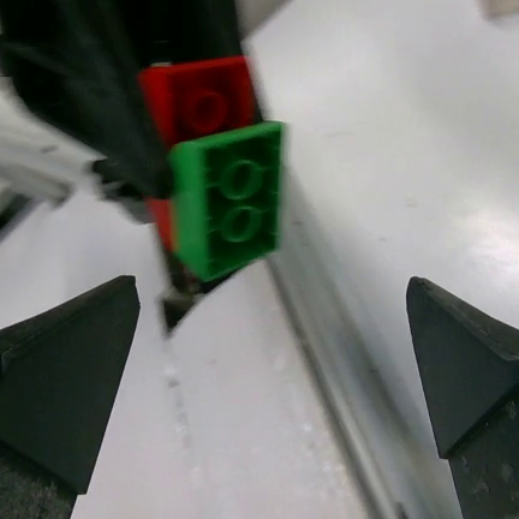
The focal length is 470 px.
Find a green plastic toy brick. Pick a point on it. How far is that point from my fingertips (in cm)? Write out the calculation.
Where the fingertips would meet: pixel (270, 288), depth ≈ 14.9 cm
Green plastic toy brick: pixel (226, 171), depth ≈ 13.4 cm
Ahead = object depth − fingertip depth = 13.4 − 14.9 = -1.5 cm
Right of the fingertips ≈ -1.2 cm
Down from the fingertips ≈ -3.5 cm
Distance = √(ahead² + right² + down²) = √((-1.5)² + (-1.2)² + (-3.5)²) = 4.0 cm
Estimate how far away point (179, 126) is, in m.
0.141
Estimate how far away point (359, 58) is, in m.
0.528
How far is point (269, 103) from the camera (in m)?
0.586
